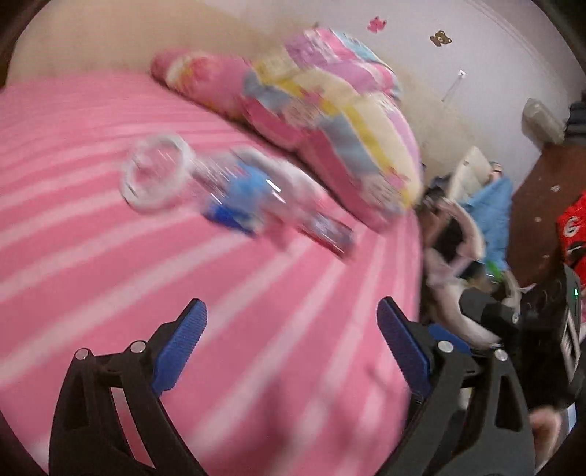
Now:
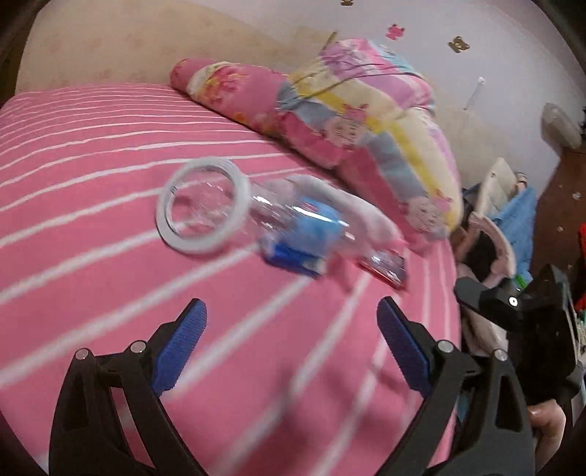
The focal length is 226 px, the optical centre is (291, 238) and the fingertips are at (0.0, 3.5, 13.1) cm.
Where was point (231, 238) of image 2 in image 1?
[175, 196]
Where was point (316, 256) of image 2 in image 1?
[249, 213]
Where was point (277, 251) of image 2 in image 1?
[215, 209]
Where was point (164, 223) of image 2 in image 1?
[126, 185]
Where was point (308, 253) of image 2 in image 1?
[242, 211]
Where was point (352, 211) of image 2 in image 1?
[281, 175]
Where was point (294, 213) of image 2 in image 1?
[228, 177]
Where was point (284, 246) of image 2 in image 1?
[221, 206]
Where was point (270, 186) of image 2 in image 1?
[214, 156]
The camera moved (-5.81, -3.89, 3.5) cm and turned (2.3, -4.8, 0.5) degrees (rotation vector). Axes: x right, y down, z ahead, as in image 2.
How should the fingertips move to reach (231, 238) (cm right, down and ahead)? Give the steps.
Same point in image 1: (175, 196)
Lens distortion: too large to triangulate
Estimated depth: about 25.3 cm
Right of the camera: about -6.9 cm
Down from the camera: about 0.0 cm
Offset = (right, down, depth) - fingertips = (-6.9, 0.0, 25.3) - (0.0, 3.5, 13.1) = (-6.9, -3.5, 12.2) cm
Between the fingers? no
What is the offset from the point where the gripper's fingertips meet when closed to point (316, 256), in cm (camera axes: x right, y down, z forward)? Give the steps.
Same point in image 1: (249, 213)
Lens distortion: small
Without the rotation = (249, 213) rotated by (-2.3, 4.8, -0.5) degrees = (268, 223)
Disparity in x = 268 - 316 = -48 px
Pixels from centre = 268 - 291 = -23 px
Depth = (focal length * move right - pixels from centre * move ahead) / disparity = (226 * (-5.81) - (-23) * 3.5) / (-48) = (-1313.06 - (-80.5)) / (-48) = -1232.56 / (-48) = 25.7 cm
Right of the camera = (x - centre x) * depth / focal length = (316 - 291) * 25.7 / 226 = 2.8 cm
Down from the camera = (y - centre y) * depth / focal length = (256 - 238) * 25.7 / 226 = 2.0 cm
Offset = (right, down, depth) - fingertips = (2.8, 2.0, 25.7) - (0.0, 3.5, 13.1) = (2.8, -1.5, 12.6) cm
Between the fingers? no
